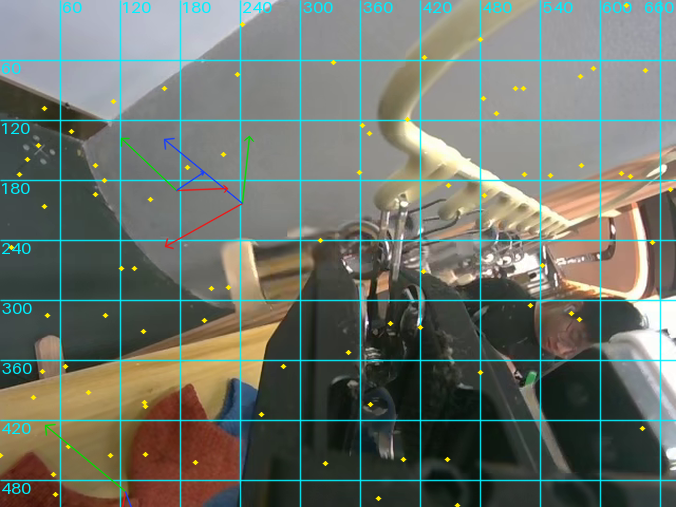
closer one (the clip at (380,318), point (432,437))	Point (432,437)
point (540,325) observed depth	100.9 cm
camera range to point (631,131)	55.7 cm
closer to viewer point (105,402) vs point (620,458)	Point (620,458)
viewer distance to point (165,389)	31.3 cm
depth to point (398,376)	8.1 cm
